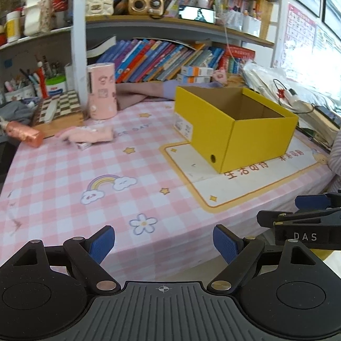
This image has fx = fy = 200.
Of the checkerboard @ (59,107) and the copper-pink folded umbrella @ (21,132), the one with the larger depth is the checkerboard.
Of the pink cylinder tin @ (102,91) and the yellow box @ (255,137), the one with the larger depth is the pink cylinder tin.
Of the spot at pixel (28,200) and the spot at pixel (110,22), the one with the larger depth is the spot at pixel (110,22).
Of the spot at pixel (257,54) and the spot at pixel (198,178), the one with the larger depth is the spot at pixel (257,54).
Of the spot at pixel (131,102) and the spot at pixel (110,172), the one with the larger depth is the spot at pixel (131,102).
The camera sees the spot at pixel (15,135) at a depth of 37 cm.
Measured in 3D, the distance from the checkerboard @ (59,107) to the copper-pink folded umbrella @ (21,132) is 16 cm.
